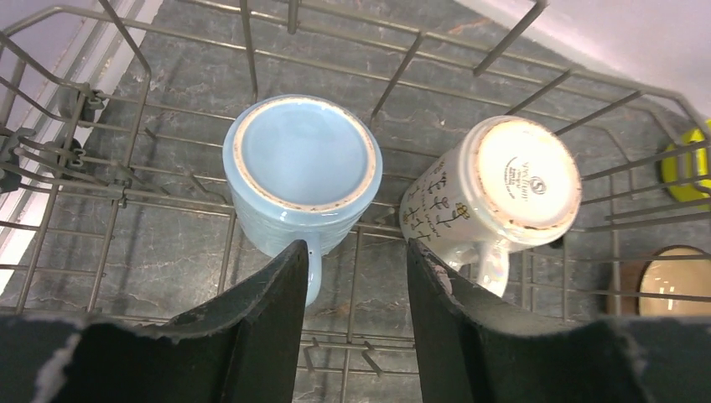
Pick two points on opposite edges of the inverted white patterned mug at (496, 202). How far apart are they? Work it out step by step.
True size ≈ 8.0 cm
Edges: (446, 152), (538, 245)
Size in the image = √((538 - 446)² + (245 - 152)²) = 131 px
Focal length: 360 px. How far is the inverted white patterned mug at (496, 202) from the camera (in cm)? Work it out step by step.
Depth = focal length × true size / size in the image = 360 × 8.0 / 131 = 22.0 cm
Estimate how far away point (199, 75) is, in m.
0.344
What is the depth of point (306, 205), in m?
0.213
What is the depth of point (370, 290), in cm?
34.7
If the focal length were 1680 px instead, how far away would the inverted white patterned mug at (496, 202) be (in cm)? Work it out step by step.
Depth = focal length × true size / size in the image = 1680 × 8.0 / 131 = 102.6 cm
